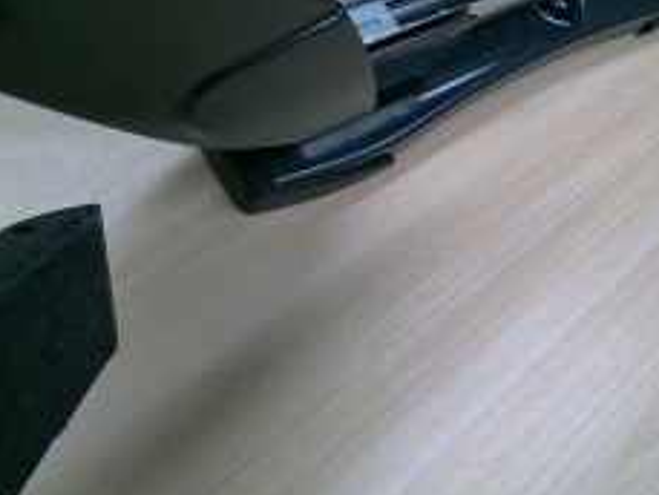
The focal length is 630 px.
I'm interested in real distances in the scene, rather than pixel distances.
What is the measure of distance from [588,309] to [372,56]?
10.7cm

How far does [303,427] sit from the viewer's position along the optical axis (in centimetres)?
16.8

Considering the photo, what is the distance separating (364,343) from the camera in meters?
0.179

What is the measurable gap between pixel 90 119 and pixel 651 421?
181mm

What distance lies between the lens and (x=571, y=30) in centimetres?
21.5

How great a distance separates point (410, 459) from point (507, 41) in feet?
0.454

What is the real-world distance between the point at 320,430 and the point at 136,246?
0.070 metres

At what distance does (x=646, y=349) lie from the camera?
7.79 inches

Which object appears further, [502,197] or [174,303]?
[502,197]

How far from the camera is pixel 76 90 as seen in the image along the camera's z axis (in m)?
0.092

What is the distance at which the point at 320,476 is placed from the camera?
6.49 inches

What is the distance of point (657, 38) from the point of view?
9.72 inches

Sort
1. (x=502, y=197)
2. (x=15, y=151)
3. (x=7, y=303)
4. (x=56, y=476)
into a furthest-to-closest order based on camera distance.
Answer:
(x=502, y=197)
(x=15, y=151)
(x=56, y=476)
(x=7, y=303)

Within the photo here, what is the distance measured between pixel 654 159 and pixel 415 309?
11.6 cm

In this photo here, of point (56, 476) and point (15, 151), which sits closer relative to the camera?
point (56, 476)

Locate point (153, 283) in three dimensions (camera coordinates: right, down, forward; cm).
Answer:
(-4.7, 1.0, 17.2)

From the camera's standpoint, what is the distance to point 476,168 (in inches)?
8.12

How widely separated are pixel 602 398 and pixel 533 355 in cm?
2.6

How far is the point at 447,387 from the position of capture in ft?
0.590

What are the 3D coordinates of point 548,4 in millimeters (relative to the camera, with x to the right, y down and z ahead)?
(78, -87, 214)

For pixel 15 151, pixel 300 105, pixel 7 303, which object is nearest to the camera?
pixel 7 303

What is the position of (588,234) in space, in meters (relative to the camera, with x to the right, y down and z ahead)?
(0.089, -0.004, 0.207)

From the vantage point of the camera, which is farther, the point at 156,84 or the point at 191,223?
the point at 191,223
